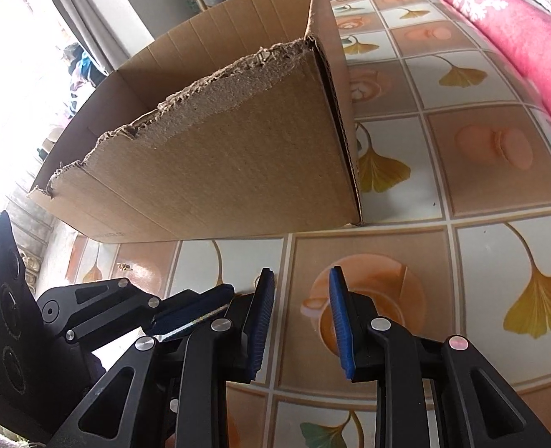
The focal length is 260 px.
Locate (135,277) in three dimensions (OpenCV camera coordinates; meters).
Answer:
(-0.129, 0.049, 0.207)

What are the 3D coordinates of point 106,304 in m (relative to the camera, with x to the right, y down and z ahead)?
(-0.107, 0.051, 0.130)

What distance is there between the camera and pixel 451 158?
13.6cm

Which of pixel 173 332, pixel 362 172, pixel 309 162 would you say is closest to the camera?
pixel 309 162

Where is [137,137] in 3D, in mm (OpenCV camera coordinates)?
(-58, -35, 91)

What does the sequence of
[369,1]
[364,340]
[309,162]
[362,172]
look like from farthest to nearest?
[369,1] > [362,172] > [309,162] > [364,340]

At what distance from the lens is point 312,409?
0.357 feet

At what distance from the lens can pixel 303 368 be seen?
4.80 inches

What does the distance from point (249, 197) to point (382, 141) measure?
0.357 feet

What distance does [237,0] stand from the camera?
7.47 inches

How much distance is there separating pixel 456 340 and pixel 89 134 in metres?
0.373

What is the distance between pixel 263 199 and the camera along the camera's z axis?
0.423 feet

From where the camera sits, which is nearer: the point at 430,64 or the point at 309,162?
the point at 309,162

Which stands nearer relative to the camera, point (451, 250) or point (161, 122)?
point (161, 122)

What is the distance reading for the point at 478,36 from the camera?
0.557 feet

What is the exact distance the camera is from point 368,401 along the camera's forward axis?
10.0 centimetres

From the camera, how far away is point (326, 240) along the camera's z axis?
0.151m

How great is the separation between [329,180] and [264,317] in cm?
6.3

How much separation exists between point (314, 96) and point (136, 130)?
7.1cm

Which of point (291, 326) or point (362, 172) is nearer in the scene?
point (291, 326)

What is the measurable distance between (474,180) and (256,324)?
0.487ft

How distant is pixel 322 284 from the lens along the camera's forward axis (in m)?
0.140

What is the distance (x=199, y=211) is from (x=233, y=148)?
63 mm
